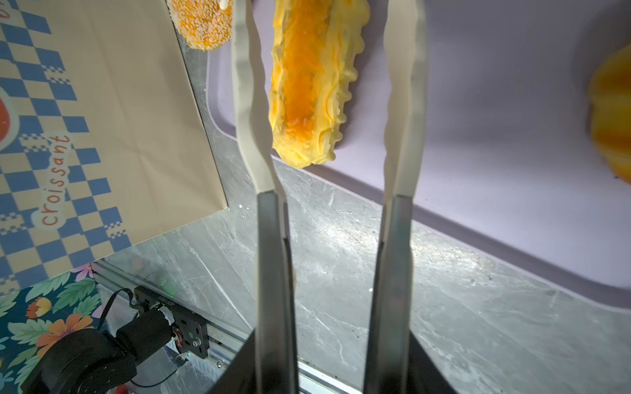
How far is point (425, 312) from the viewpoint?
0.20 meters

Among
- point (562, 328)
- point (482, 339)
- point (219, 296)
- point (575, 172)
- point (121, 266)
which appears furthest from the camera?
point (121, 266)

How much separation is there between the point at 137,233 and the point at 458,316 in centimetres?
28.6

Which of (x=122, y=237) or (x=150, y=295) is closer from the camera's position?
(x=122, y=237)

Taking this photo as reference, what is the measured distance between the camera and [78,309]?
0.53 metres

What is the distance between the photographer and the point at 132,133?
20.1cm

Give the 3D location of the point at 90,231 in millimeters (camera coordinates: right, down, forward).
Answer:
(-186, 30, 171)

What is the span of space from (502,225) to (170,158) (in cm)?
29.9

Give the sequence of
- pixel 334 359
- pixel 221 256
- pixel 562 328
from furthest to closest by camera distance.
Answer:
pixel 221 256
pixel 334 359
pixel 562 328

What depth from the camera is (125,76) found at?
7.99 inches

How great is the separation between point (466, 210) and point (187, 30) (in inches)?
10.30

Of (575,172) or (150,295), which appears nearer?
(575,172)

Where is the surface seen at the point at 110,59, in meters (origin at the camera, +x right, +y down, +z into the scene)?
(-0.195, -0.109, 0.196)

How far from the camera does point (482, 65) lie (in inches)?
5.55

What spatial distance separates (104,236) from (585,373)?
14.69 inches

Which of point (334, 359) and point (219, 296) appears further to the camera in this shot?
point (219, 296)

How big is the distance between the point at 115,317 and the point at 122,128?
0.59m

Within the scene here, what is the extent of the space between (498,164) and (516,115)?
3.0 cm

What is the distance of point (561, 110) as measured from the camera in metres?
0.13

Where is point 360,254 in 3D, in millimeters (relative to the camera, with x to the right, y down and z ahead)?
(29, 58, 213)

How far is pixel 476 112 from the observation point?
0.15 meters

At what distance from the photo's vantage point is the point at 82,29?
18.3 centimetres

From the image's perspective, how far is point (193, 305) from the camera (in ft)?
1.22
